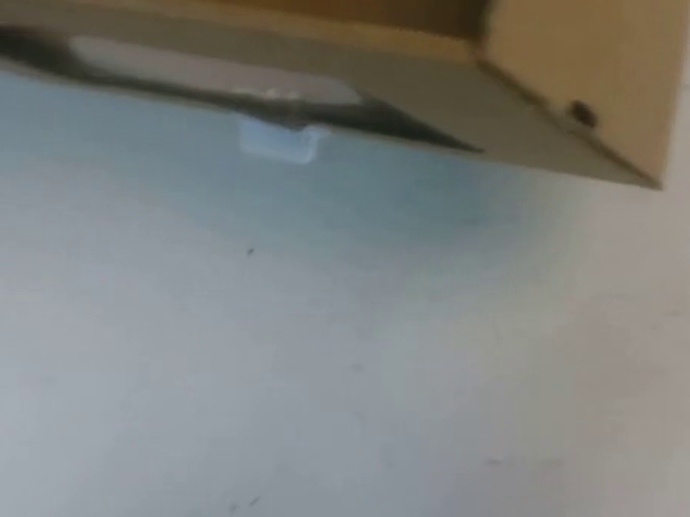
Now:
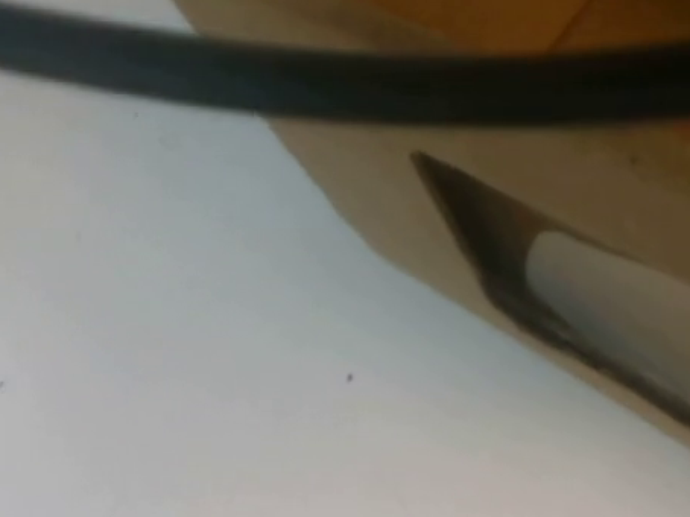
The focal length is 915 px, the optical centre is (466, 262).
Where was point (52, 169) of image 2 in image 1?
out of view
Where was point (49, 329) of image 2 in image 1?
out of view
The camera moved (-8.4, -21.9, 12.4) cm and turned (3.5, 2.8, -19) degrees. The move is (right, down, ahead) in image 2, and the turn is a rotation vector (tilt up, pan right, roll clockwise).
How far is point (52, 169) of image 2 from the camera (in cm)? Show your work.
Match in image 1: out of view, so can't triangulate
Estimated depth ≈ 51.7 cm
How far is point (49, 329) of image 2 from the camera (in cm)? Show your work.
Match in image 1: out of view, so can't triangulate
Estimated depth ≈ 46.4 cm
